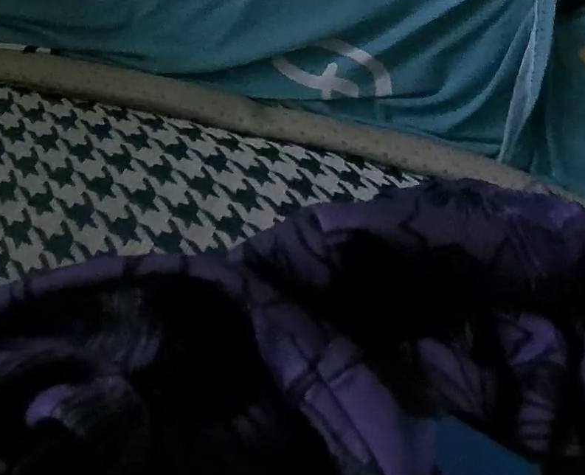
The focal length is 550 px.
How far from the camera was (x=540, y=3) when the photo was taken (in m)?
0.284

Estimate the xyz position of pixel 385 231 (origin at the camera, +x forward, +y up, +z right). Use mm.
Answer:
(190, 2, 32)

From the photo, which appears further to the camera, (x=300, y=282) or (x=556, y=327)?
(x=556, y=327)

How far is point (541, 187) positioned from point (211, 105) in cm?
21.5

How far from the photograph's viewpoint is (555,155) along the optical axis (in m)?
0.330

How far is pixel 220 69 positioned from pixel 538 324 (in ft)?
0.790

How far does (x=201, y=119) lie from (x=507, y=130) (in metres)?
0.191

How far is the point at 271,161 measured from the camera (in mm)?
314

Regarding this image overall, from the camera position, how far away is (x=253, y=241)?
0.184m

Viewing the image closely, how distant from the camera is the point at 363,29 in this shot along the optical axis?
1.042 feet

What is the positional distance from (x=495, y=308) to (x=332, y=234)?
0.262 feet

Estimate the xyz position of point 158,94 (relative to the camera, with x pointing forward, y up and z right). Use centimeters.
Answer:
(33.3, 9.1, -8.3)

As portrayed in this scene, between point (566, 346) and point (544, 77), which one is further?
point (544, 77)

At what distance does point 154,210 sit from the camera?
0.896ft

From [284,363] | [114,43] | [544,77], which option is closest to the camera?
[284,363]

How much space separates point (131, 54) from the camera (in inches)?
13.44

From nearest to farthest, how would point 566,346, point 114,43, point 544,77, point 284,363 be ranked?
point 284,363 → point 566,346 → point 544,77 → point 114,43

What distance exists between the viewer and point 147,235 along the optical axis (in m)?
0.261

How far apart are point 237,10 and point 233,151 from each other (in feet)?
0.306

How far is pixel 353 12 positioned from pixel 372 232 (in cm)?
18.4

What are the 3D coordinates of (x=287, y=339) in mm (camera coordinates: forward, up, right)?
(164, -31, -1)

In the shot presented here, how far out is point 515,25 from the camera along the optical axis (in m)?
0.300

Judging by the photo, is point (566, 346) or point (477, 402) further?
point (566, 346)
